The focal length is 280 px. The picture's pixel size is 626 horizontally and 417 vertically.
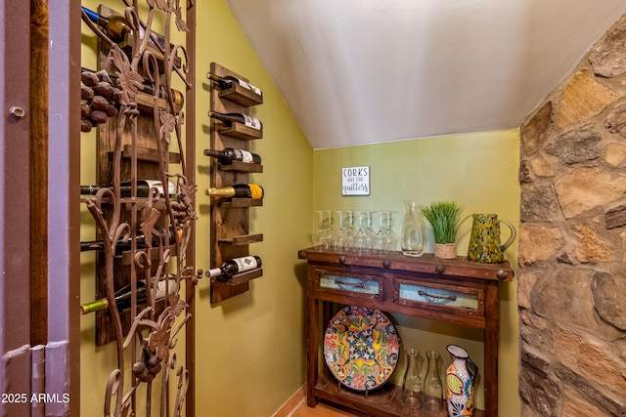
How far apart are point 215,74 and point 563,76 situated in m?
1.36

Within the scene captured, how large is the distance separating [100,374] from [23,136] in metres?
0.72

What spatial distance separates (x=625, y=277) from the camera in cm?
88

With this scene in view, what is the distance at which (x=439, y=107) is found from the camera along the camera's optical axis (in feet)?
4.46

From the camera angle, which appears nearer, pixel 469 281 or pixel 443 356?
pixel 469 281

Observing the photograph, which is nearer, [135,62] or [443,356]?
[135,62]

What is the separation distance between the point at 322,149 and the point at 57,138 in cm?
149

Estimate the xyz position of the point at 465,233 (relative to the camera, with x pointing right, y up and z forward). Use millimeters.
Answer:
(766, -128, 1425)

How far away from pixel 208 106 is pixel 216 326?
2.88ft

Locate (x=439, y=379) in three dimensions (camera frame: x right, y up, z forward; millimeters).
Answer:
(656, -886, 1465)

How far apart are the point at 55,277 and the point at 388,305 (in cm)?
123

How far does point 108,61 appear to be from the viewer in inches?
21.2

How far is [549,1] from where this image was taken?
0.92m

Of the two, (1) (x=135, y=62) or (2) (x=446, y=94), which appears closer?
(1) (x=135, y=62)

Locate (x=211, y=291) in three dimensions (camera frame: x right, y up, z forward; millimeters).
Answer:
(-399, -327, 1114)

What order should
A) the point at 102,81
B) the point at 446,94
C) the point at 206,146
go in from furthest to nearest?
1. the point at 446,94
2. the point at 206,146
3. the point at 102,81

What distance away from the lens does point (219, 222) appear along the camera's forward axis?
1.13 m

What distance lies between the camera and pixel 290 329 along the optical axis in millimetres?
1606

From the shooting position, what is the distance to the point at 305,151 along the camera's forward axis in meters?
1.74

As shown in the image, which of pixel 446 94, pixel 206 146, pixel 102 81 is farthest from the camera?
pixel 446 94

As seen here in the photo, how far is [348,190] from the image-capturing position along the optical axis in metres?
1.72

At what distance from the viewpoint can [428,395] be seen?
1478mm

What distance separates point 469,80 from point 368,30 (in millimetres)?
488
